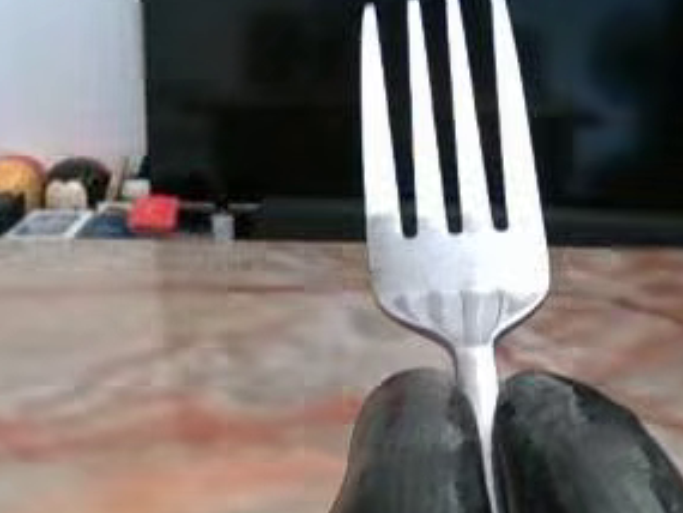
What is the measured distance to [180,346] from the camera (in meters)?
0.604

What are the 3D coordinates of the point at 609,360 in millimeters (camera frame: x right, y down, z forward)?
(162, 64, 573)

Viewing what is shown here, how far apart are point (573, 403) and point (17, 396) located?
48.6 centimetres

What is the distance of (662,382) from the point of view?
0.540 metres

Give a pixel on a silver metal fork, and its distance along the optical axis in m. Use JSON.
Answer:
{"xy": [458, 269], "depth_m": 0.123}

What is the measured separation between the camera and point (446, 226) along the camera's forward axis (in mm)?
130

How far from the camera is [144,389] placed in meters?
0.535

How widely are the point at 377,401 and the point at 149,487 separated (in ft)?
1.161

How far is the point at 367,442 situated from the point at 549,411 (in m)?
0.016

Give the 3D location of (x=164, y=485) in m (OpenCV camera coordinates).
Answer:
(-0.078, 0.102, 0.427)

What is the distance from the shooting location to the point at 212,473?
17.17 inches

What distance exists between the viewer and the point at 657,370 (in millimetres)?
561

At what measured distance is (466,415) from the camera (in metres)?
0.089

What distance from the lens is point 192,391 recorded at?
53.0 cm
